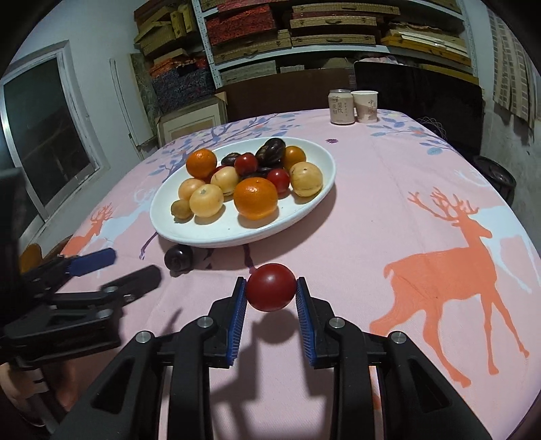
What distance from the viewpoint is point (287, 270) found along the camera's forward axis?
0.392ft

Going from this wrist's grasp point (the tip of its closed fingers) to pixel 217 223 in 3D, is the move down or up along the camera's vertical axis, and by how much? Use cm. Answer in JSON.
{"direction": "up", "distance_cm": 4.5}

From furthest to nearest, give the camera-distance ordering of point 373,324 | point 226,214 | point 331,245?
point 226,214 → point 331,245 → point 373,324

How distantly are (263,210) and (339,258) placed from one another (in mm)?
88

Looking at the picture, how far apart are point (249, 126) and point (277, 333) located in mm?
583

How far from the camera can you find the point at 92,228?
0.317 m

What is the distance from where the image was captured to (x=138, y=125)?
124.0 cm

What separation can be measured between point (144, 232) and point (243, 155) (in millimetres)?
186

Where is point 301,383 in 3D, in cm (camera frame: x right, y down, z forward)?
(2.0, 10.1, 11.0)

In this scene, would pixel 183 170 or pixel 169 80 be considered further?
pixel 169 80

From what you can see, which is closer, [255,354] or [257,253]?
[255,354]

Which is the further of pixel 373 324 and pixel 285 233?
pixel 285 233

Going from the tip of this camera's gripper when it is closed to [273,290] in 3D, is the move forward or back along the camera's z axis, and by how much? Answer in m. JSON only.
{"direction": "back", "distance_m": 0.020}

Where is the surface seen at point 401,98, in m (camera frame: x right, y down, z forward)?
(0.778, -0.792, 0.876)

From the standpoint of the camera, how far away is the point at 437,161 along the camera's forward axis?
0.257 meters

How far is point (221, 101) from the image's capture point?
1183 mm

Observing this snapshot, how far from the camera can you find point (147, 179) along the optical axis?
16.91 inches

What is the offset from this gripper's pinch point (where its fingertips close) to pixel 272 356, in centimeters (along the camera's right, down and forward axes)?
(-0.1, 5.3, -0.1)

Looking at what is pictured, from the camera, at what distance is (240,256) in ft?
0.675

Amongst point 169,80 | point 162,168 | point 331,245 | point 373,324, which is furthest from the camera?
point 169,80

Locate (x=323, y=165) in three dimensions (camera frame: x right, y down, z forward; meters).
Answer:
(0.068, -0.086, 0.260)

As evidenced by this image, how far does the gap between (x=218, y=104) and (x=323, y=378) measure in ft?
4.929

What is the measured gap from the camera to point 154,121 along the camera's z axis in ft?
4.481

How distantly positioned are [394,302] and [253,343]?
0.113 m

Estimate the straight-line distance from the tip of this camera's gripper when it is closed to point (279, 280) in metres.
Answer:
0.021

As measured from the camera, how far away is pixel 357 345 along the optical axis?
0.200 feet

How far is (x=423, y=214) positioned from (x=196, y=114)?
4.982ft
